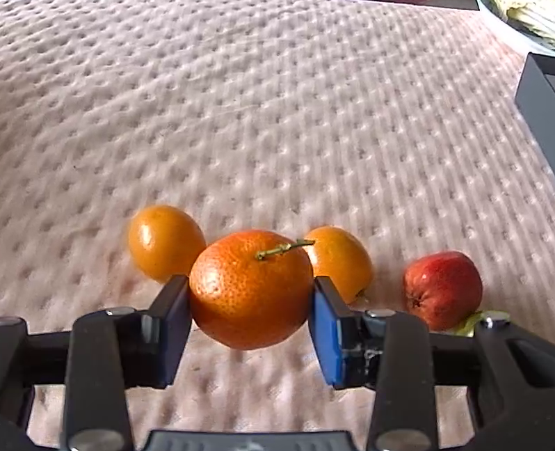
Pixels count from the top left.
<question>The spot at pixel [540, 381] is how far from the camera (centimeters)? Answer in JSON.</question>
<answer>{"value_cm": 8.7}</answer>
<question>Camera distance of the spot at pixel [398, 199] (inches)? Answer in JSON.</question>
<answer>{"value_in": 11.1}</answer>
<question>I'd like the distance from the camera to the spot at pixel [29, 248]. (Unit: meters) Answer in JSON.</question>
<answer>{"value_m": 0.235}</answer>
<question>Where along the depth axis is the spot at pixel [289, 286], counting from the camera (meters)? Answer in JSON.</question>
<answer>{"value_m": 0.141}</answer>
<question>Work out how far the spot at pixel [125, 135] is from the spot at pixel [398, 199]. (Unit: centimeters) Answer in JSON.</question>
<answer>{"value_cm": 16.5}</answer>
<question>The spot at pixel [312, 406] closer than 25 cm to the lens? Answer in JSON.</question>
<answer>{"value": true}</answer>
